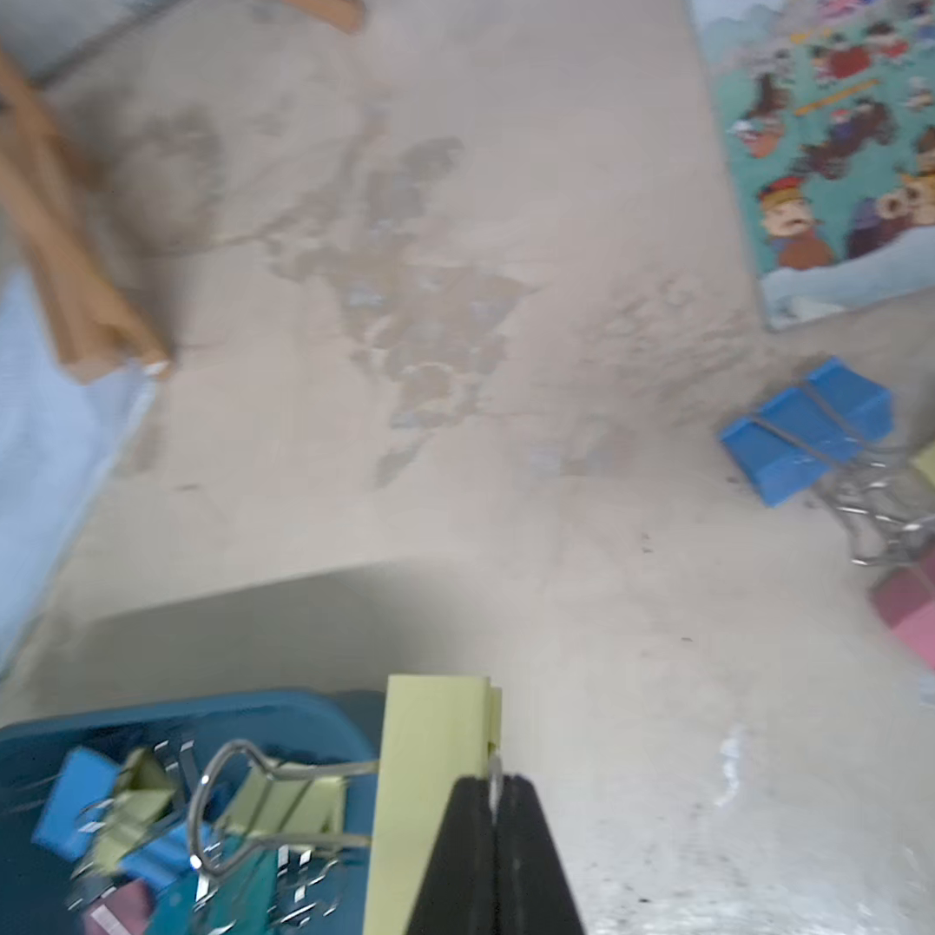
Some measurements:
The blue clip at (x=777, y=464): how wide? Approximately 32 mm.
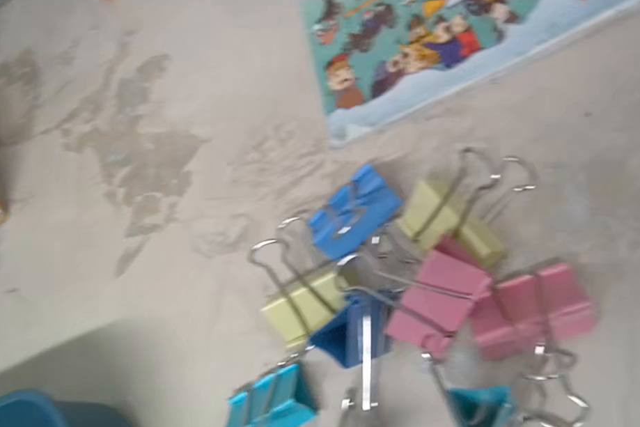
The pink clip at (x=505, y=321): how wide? Approximately 33 mm.
